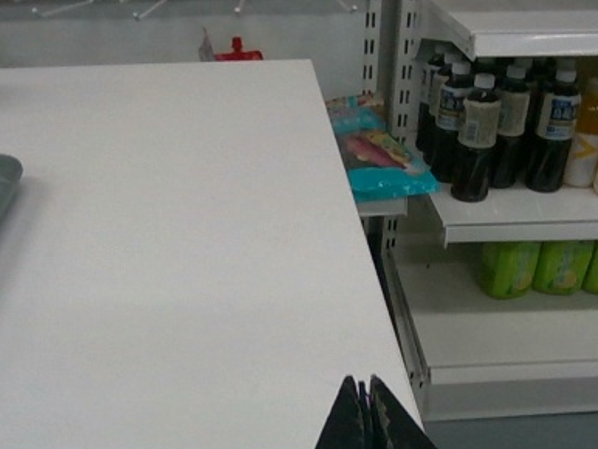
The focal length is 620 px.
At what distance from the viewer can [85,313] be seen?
1.044ft

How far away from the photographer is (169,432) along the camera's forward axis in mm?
250

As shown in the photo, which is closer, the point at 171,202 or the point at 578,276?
the point at 171,202

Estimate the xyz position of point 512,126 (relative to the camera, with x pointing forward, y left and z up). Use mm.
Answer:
(1053, -358, 165)

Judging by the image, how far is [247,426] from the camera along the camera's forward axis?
253 mm

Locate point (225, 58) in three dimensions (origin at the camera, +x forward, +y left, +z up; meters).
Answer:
(1.133, 0.133, 0.299)

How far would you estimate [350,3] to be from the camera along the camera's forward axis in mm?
1161

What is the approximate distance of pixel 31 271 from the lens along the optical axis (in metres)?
0.351

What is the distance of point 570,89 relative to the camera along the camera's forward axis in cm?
101.7

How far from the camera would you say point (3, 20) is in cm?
111.7

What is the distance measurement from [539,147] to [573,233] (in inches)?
6.25

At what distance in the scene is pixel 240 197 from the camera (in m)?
0.431

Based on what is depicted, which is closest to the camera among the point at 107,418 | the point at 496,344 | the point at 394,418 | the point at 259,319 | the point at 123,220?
the point at 394,418

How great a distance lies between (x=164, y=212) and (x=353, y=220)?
0.408 feet

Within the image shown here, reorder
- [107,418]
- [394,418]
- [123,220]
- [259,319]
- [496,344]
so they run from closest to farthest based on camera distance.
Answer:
[394,418], [107,418], [259,319], [123,220], [496,344]

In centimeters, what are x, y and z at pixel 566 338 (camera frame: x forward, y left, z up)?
(114.4, -49.8, -21.3)

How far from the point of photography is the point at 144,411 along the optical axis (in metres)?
0.261

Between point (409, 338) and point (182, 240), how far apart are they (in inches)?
33.65

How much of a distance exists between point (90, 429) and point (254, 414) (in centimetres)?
6.8

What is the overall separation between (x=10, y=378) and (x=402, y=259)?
1161 mm

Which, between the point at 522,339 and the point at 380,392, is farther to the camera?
the point at 522,339

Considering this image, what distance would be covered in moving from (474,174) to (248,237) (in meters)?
0.737

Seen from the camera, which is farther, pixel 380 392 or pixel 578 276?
pixel 578 276
